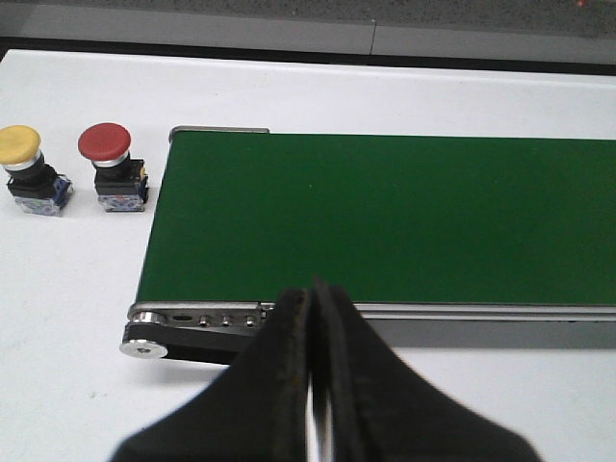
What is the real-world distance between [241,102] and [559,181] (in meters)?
0.314

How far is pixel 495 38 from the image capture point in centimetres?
53.0

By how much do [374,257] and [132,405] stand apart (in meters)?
0.192

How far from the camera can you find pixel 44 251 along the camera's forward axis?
387 millimetres

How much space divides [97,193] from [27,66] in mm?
210

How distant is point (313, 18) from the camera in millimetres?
510

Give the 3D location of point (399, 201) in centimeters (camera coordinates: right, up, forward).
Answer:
(6.7, 0.6, 34.8)

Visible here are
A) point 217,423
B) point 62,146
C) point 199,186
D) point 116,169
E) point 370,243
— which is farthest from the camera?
point 62,146

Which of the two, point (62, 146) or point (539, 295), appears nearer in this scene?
point (539, 295)

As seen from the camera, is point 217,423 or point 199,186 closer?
point 217,423

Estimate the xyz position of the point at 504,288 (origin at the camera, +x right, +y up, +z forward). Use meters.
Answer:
(0.127, -0.051, 0.309)

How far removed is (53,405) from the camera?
12.51 inches

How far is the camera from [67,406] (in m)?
0.318

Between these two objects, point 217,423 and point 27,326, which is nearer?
point 217,423

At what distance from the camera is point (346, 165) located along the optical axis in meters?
0.367

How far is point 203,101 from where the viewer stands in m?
0.503

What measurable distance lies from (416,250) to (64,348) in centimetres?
25.9

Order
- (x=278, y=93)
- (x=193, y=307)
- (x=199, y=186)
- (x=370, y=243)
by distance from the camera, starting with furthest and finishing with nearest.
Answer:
1. (x=278, y=93)
2. (x=199, y=186)
3. (x=370, y=243)
4. (x=193, y=307)

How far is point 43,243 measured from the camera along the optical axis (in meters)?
0.392

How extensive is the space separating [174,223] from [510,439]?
0.294m

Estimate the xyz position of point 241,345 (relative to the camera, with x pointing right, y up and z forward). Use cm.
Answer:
(-4.2, -8.4, 29.4)

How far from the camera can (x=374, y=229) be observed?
332 mm

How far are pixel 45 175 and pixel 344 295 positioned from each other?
0.356 metres
